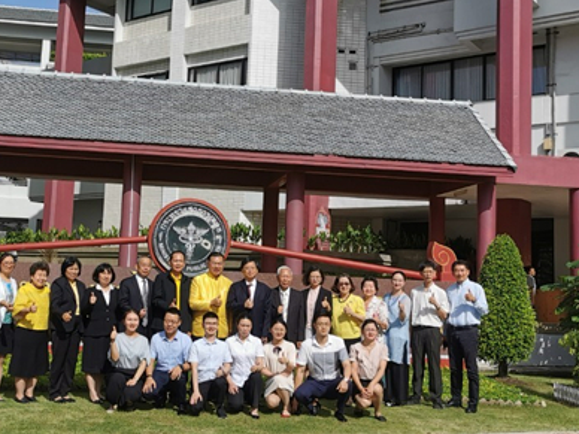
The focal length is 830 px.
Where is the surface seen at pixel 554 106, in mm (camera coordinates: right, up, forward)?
(7588, 3187, 24628)

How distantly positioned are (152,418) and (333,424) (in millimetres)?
2020

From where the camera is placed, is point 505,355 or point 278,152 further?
point 278,152

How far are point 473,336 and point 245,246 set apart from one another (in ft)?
13.5

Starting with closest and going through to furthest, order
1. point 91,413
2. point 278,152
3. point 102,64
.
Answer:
point 91,413, point 278,152, point 102,64

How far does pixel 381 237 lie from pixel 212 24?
9.12 m

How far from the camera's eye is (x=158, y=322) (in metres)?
10.1

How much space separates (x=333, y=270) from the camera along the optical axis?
2186 centimetres

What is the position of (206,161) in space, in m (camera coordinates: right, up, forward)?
(-1.58, 1.05, 15.81)

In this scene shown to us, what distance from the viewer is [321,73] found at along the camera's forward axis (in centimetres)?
2516

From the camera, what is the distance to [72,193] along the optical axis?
28.0 meters

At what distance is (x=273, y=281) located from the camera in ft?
42.8

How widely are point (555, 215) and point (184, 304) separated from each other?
62.7ft

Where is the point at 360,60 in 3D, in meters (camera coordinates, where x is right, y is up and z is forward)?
(2.30, 5.14, 27.49)

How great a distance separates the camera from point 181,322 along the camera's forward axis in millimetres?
10192

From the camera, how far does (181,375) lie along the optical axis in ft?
30.9

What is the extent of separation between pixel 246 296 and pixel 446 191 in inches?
359

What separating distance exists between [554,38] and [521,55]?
2.88 meters

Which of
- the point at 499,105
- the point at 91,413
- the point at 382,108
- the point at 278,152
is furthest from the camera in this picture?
the point at 499,105

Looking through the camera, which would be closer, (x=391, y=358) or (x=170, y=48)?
(x=391, y=358)

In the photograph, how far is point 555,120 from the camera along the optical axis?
24560 millimetres

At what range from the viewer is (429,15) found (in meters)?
26.7

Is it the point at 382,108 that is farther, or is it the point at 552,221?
the point at 552,221
